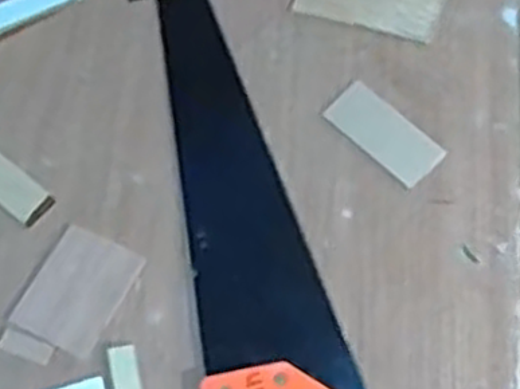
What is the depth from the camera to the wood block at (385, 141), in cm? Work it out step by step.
Edge pixels: (337, 96), (430, 173)
Physical size across the line of sight ≈ 9.5 cm
Size in pixels = √((430 − 337)² + (173 − 96)²) = 121 px
Focal length ≈ 970 px
Distance = focal length × physical size ÷ size in pixels = 970 × 9.5 ÷ 121 = 76.2 cm
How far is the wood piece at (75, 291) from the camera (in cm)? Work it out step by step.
Edge pixels: (110, 239), (45, 344)
Physical size across the line of sight ≈ 9.1 cm
Size in pixels = √((110 − 45)² + (344 − 239)²) = 123 px
Distance = focal length × physical size ÷ size in pixels = 970 × 9.1 ÷ 123 = 71.8 cm
